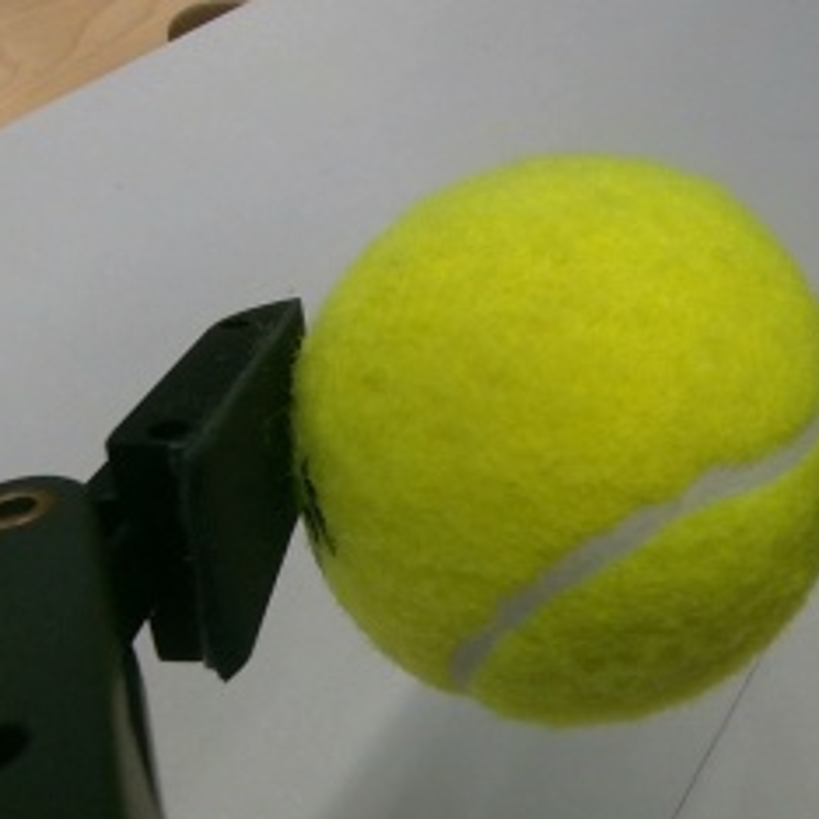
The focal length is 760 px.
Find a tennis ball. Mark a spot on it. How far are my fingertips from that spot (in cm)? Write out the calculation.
Where the fingertips would meet: at (543, 387), depth ≈ 10.8 cm
Tennis ball: at (575, 411), depth ≈ 5.7 cm
Ahead = object depth - fingertip depth = 5.7 - 10.8 = -5.1 cm
Right of the fingertips ≈ 0.0 cm
Down from the fingertips ≈ 0.4 cm
Straight-line distance = √(ahead² + right² + down²) = √((-5.1)² + 0.0² + 0.4²) = 5.1 cm
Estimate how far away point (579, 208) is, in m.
0.064
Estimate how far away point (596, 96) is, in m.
0.316
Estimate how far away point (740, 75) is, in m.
0.340
